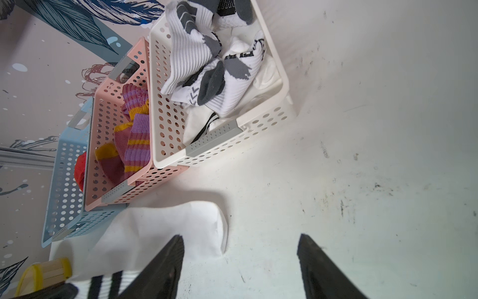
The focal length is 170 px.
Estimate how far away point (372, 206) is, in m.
0.176
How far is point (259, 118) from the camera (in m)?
0.203
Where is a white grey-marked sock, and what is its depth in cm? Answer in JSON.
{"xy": [241, 64], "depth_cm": 22.1}
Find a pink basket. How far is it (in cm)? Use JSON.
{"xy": [107, 117], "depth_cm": 43.1}
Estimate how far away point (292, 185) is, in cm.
22.0
